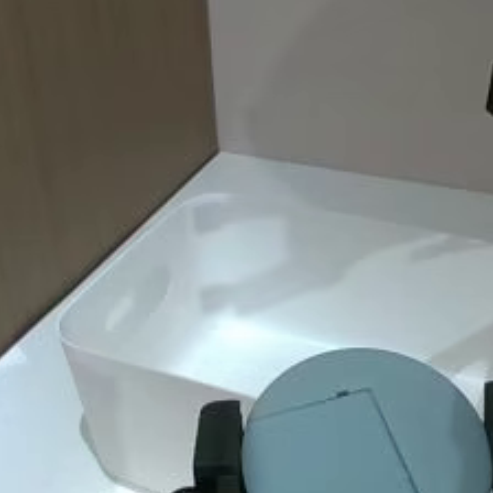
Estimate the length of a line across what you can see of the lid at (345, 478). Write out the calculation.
True span ~ 4.8 cm
Edge pixels: (245, 483), (491, 473)
Apparent span = sqrt((491 - 245)**2 + (483 - 473)**2) = 246 px
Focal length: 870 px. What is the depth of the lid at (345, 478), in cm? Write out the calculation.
Distance from the camera = focal length * true span / apparent span = 870 * 4.8 / 246 = 17.0 cm
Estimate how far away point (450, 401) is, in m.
0.179
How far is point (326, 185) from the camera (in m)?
0.921
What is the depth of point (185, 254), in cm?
65.6
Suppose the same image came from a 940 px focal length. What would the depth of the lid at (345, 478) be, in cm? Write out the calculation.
Distance from the camera = focal length * true span / apparent span = 940 * 4.8 / 246 = 18.3 cm
